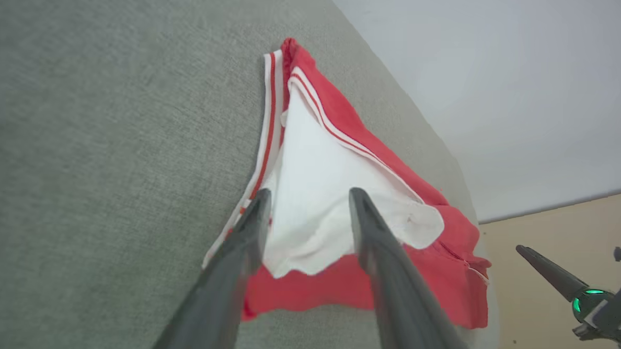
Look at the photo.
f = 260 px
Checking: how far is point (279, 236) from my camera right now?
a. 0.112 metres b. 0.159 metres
b
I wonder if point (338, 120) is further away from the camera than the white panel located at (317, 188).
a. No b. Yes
b
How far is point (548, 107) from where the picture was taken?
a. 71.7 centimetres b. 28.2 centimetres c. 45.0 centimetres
a
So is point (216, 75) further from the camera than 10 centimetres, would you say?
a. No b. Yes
b
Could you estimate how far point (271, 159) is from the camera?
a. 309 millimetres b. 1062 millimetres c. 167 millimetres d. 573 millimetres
c
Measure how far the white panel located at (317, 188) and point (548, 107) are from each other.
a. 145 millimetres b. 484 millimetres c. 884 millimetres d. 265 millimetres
c
